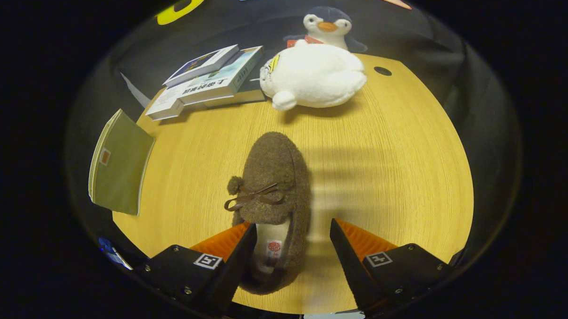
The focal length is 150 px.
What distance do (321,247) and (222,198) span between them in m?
0.178

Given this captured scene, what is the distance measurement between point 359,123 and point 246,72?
27.8 cm

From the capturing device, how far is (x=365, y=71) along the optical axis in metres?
0.307

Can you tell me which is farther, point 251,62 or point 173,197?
point 251,62

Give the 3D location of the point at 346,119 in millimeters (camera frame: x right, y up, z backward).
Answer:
(110, 83, -253)

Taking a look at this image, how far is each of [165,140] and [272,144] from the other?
0.348 meters

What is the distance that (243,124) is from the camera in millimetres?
291

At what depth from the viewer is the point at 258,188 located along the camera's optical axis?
0.539ft

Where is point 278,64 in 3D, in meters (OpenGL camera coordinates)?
(-0.012, 0.182, -0.213)

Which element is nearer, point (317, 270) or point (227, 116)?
point (317, 270)

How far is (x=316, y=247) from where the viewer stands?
180 millimetres

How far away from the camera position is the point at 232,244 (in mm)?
95

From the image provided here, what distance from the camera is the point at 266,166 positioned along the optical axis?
0.577ft

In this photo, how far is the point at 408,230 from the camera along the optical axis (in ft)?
0.507

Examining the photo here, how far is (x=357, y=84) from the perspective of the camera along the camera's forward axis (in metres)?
0.192

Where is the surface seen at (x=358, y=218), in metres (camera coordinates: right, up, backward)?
(0.103, -0.096, -0.185)

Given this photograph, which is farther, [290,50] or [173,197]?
[173,197]

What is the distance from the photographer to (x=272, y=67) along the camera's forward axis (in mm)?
224

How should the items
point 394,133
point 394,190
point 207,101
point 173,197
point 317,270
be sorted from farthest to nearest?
point 207,101 > point 173,197 > point 394,133 > point 394,190 > point 317,270

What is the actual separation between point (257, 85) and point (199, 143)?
18.4 cm

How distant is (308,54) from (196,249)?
301mm

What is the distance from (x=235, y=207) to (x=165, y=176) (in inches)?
9.97

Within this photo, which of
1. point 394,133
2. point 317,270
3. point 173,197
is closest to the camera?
point 317,270
